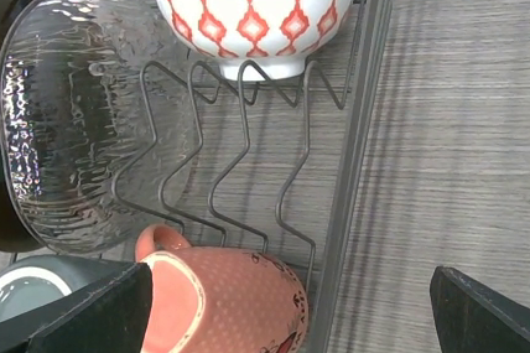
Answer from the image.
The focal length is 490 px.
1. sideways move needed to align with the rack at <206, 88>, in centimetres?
left by 6.5 centimetres
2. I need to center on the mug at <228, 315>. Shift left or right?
left
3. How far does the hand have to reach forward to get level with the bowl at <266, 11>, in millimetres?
135 millimetres
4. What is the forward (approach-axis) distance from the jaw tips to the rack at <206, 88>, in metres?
0.216 metres
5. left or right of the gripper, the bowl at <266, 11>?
left
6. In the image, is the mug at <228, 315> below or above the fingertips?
below
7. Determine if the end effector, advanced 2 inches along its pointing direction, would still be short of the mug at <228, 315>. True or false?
false
